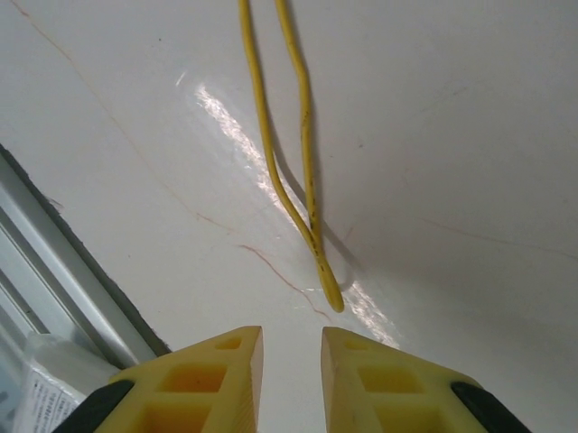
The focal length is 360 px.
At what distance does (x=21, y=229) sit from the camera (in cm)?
16.7

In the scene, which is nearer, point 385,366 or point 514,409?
point 385,366

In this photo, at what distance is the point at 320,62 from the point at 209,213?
0.063 meters

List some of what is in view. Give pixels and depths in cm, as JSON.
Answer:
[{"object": "glossy white table", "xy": [470, 135], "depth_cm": 9.6}]

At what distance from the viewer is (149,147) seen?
13.0 cm

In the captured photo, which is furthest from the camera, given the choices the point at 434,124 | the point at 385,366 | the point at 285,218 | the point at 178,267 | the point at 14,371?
the point at 14,371

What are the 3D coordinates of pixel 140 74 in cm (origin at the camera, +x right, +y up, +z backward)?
(-5.1, 5.0, -12.3)

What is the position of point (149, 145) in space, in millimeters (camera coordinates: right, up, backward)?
(-51, 26, -130)

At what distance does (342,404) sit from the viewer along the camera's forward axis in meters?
0.062

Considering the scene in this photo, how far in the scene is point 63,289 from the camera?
170mm

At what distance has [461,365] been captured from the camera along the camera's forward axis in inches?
4.48

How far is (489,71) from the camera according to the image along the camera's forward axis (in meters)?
0.091

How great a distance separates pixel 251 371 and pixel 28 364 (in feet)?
0.457

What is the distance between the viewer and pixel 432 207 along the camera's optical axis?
10.4 cm

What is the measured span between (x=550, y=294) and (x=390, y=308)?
0.147 ft

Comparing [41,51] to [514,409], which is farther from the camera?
[41,51]

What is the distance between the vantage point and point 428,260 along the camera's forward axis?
10.8 cm

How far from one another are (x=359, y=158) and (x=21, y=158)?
5.70 inches
